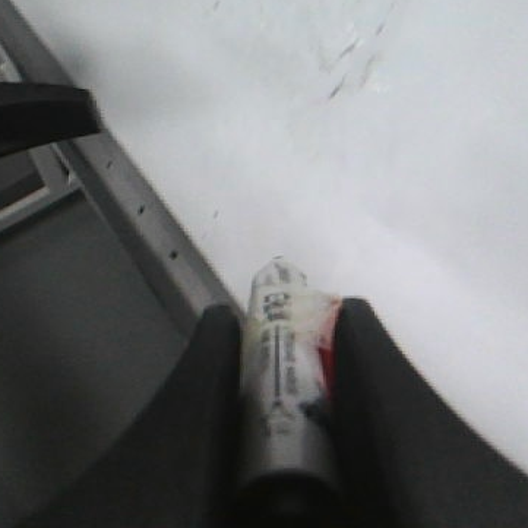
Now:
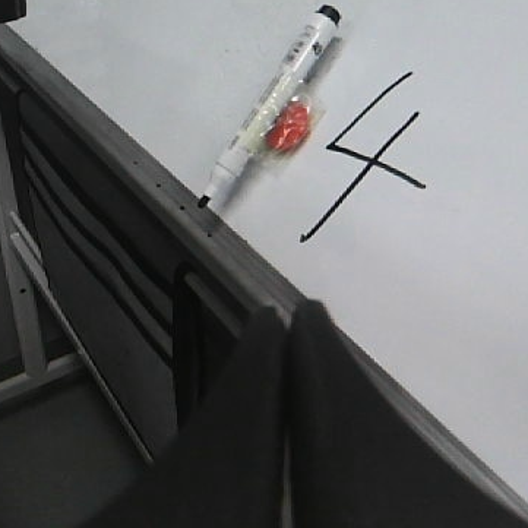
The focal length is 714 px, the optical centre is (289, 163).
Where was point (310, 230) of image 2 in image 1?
hidden
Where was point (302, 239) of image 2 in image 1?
hidden
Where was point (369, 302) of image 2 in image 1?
hidden
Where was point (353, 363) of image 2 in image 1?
on the gripper
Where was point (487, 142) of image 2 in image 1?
out of view
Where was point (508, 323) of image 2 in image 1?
out of view
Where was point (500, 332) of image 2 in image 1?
out of view
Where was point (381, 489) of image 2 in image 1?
on the gripper
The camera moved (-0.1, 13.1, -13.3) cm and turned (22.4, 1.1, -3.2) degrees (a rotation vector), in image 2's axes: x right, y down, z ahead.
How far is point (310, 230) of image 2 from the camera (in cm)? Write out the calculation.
Same point in image 1: hidden, so can't triangulate
Depth ≈ 35.8 cm
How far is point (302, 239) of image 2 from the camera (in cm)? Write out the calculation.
Same point in image 1: hidden, so can't triangulate
Depth ≈ 35.9 cm
